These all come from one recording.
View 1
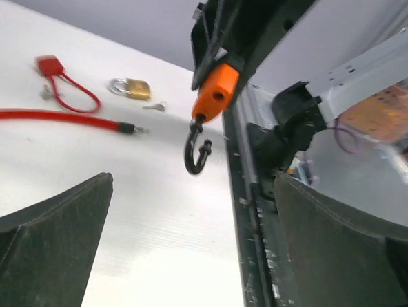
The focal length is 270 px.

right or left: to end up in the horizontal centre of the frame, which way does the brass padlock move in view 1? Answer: right
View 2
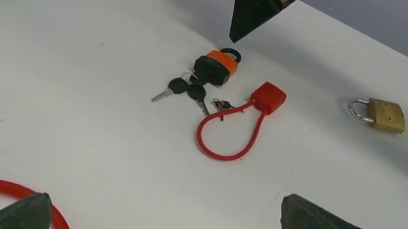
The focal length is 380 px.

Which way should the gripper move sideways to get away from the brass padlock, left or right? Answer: left
